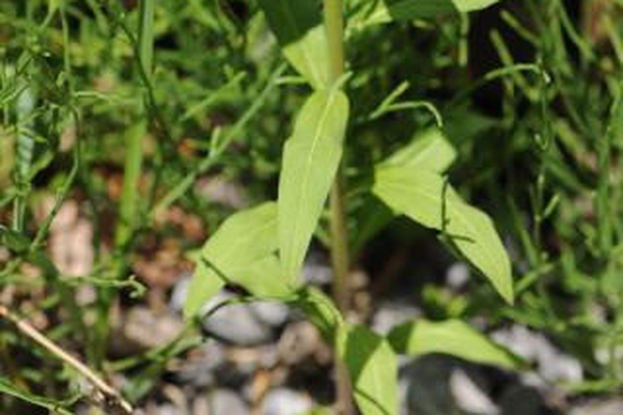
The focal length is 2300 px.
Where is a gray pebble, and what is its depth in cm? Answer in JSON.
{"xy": [236, 324], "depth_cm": 84.3}
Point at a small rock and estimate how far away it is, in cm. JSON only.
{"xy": [540, 355], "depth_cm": 84.0}
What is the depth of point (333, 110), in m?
0.672
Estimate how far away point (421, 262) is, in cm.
88.2
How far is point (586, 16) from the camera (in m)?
0.850
